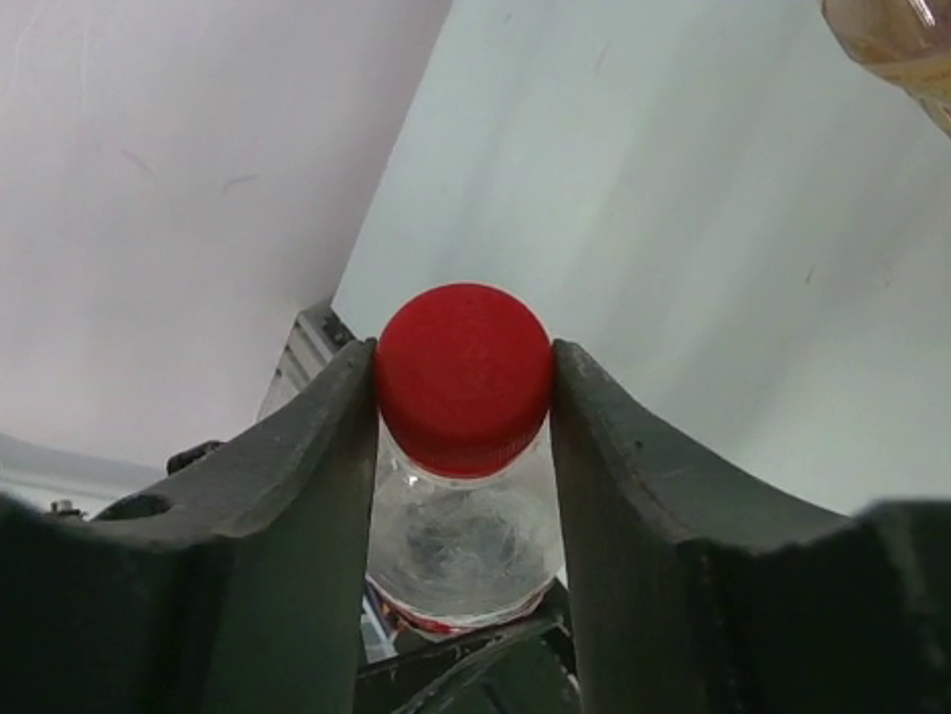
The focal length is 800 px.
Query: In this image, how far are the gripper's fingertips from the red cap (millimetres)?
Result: 20 millimeters
